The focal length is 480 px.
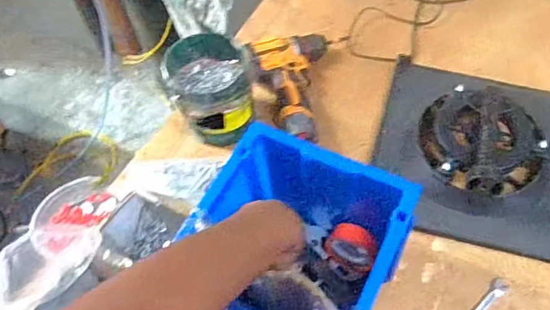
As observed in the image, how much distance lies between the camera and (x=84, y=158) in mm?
1764

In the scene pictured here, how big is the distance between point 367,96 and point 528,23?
354 mm

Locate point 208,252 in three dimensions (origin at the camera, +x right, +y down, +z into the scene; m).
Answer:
(-0.054, 0.082, 0.411)

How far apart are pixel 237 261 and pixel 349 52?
51.6cm

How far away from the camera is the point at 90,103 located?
78.14 inches

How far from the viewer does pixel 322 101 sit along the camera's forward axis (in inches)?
30.84

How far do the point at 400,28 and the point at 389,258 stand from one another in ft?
1.733

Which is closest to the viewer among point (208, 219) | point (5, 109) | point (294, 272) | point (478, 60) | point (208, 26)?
point (294, 272)

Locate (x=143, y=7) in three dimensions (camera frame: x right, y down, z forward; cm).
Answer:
(-39.6, -45.0, 155.2)

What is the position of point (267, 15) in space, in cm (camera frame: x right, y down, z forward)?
(-1.2, -25.8, 90.4)

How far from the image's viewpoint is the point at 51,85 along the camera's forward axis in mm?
2010

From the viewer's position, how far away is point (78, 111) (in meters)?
1.963

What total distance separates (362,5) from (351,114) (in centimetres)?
26.4

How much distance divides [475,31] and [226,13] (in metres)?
0.590

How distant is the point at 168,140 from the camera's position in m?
0.775

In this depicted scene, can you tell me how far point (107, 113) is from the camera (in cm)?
179.4

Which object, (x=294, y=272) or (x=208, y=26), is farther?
(x=208, y=26)

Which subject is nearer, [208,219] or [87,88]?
[208,219]

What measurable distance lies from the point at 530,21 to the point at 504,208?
41.4 centimetres

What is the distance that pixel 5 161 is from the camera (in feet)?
5.325

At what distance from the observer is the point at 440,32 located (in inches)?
32.21

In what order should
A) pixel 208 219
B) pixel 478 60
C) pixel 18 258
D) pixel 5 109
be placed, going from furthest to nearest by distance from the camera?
pixel 5 109 → pixel 478 60 → pixel 18 258 → pixel 208 219
